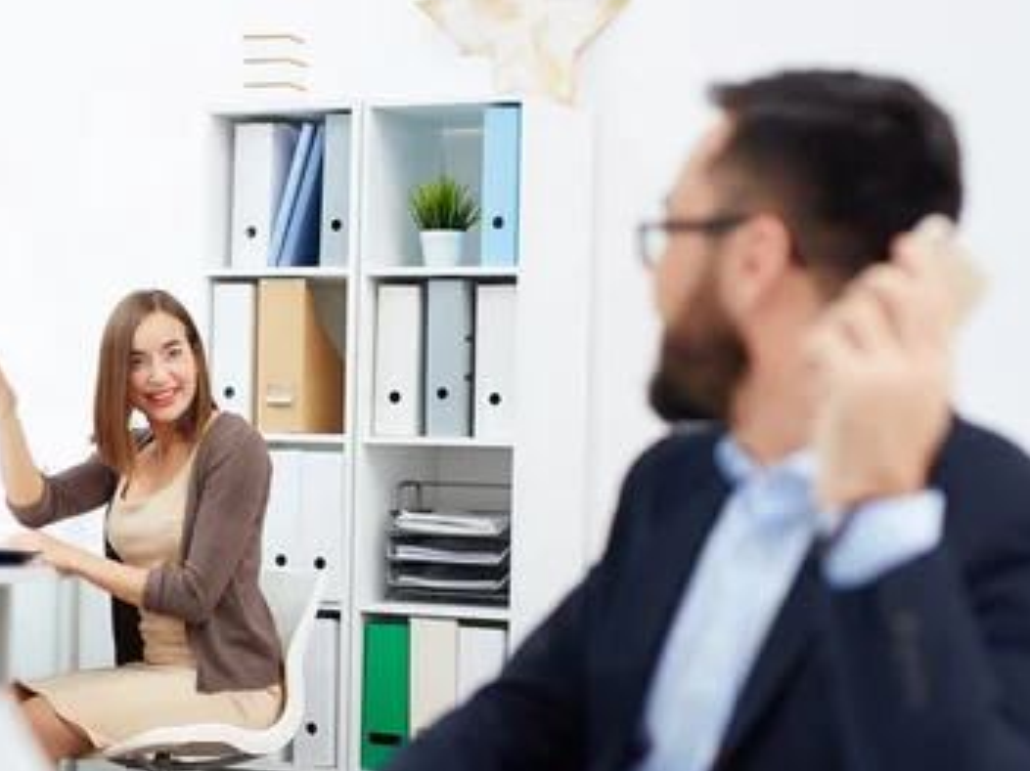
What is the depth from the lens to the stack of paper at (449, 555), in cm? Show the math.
Opposite edges: (386, 555), (511, 555)
Real size across the view ≈ 27.8 cm
Apparent size = 511 − 386 = 125 px
Focal length ≈ 2070 px
Depth = focal length × real size ÷ apparent size = 2070 × 27.8 ÷ 125 = 460.4 cm
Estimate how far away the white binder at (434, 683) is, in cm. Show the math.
Opposite edges: (417, 618), (415, 734)
Real size across the view ≈ 25.8 cm
Apparent size = √((417 − 415)² + (734 − 618)²) = 116 px
Depth = focal length × real size ÷ apparent size = 2070 × 25.8 ÷ 116 = 460.4 cm
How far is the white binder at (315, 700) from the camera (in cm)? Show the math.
Opposite edges: (320, 616), (316, 768)
Real size across the view ≈ 34.4 cm
Apparent size = √((320 − 316)² + (768 − 616)²) = 152 px
Depth = focal length × real size ÷ apparent size = 2070 × 34.4 ÷ 152 = 468.5 cm
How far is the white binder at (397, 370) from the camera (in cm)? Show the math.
Opposite edges: (400, 284), (396, 438)
Real size across the view ≈ 34.7 cm
Apparent size = √((400 − 396)² + (438 − 284)²) = 154 px
Depth = focal length × real size ÷ apparent size = 2070 × 34.7 ÷ 154 = 466.4 cm
